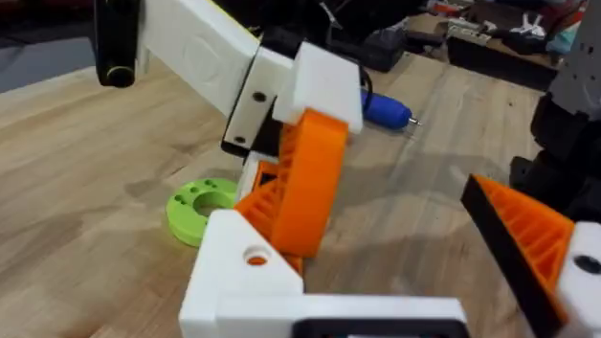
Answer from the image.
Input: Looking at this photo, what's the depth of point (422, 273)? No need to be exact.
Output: 14 inches.
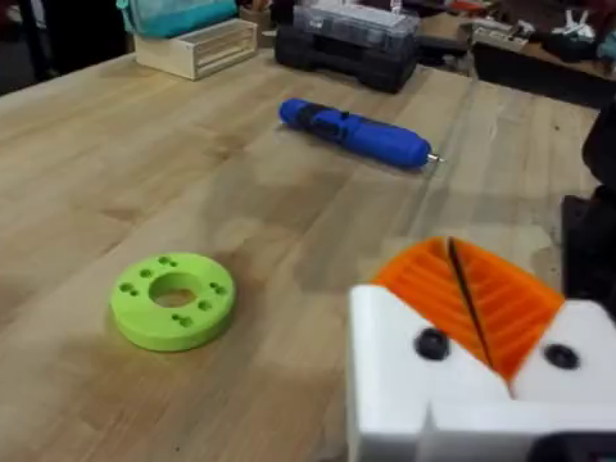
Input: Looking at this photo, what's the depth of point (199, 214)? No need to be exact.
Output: 18 inches.
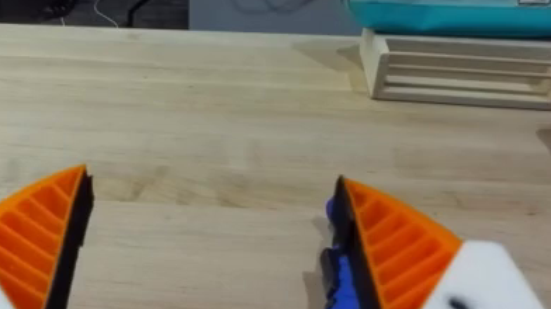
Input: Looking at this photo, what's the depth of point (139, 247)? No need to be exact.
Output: 14 inches.
